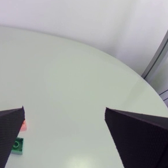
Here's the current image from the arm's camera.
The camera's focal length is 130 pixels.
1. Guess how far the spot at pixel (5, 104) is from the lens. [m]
~0.28 metres.
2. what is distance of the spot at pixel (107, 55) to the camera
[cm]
~72 centimetres.
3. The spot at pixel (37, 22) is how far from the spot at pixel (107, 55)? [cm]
~43 centimetres.
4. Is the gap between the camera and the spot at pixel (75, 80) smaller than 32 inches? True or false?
True.
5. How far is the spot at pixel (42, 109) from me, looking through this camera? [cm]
~32 centimetres.
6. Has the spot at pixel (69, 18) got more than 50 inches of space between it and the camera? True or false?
False.
